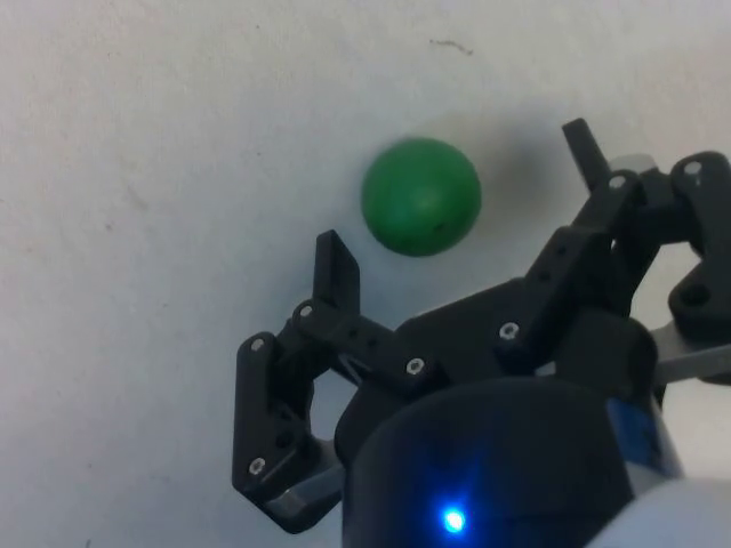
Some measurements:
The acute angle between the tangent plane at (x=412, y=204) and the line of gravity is 60°.
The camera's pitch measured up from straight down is 37°.
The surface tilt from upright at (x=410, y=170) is 31°.
